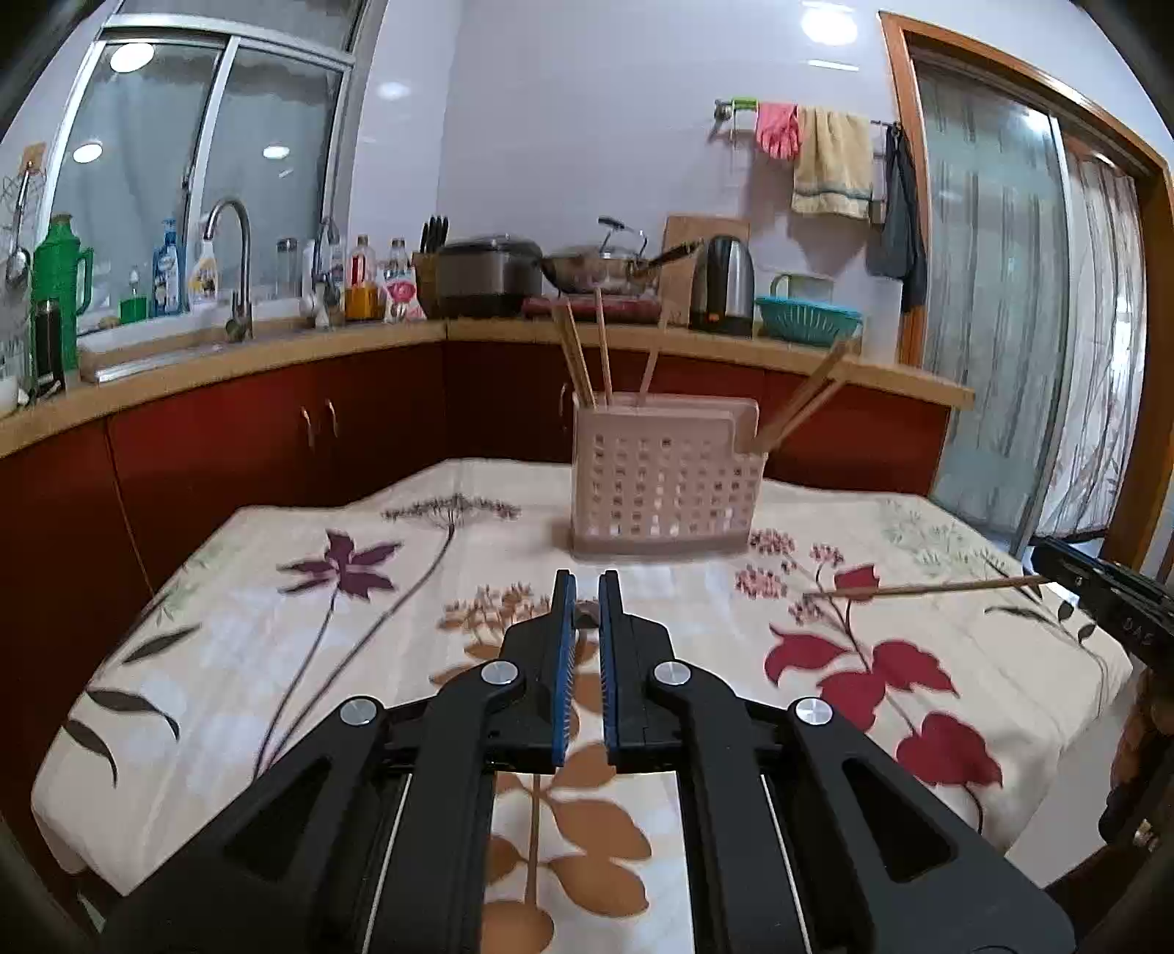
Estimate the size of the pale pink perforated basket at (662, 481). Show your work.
Actual span ≈ 15.7 cm
Edge pixels: (665, 557), (672, 395)
Span in the image = √((672 − 665)² + (557 − 395)²) = 162 px
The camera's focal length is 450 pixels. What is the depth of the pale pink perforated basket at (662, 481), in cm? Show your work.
Distance = focal length × actual span / span in the image = 450 × 15.7 / 162 = 43.6 cm
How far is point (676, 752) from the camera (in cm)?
6.5
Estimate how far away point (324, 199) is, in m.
1.181
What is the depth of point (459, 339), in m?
0.999
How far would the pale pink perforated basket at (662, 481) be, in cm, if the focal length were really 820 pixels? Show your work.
Distance = focal length × actual span / span in the image = 820 × 15.7 / 162 = 79.5 cm
